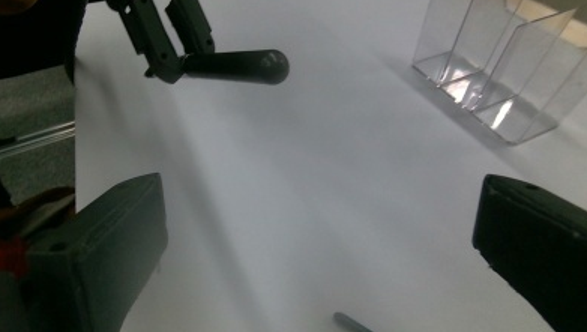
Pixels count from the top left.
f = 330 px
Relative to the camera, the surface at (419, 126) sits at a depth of 27 cm.
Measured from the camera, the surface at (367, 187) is 23 cm away.
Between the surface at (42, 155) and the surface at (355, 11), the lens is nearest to the surface at (355, 11).
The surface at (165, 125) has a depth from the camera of 28 cm.
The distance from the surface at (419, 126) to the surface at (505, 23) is 9 cm.
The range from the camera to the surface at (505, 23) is 22 cm.
